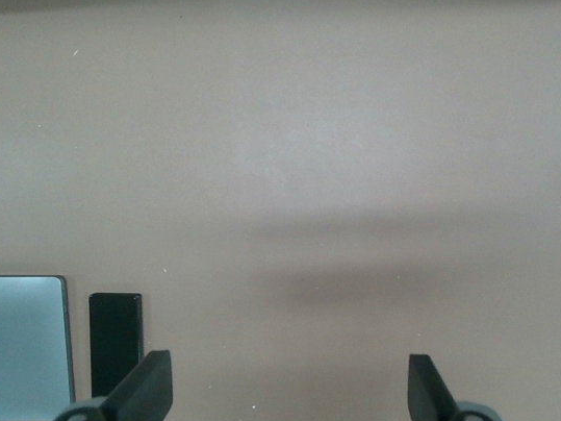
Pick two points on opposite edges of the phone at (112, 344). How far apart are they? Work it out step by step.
Physical size ≈ 7.4 cm
Edge pixels: (91, 345), (143, 343)
Size in pixels = √((143 - 91)² + (345 - 343)²) = 52 px
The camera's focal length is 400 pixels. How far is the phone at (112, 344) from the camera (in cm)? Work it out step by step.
Depth = focal length · physical size / size in pixels = 400 · 7.4 / 52 = 56.9 cm
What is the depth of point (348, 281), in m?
0.558
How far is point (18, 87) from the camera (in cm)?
54.4
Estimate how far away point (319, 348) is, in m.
0.567
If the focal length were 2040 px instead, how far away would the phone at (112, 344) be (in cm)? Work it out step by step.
Depth = focal length · physical size / size in pixels = 2040 · 7.4 / 52 = 290.3 cm
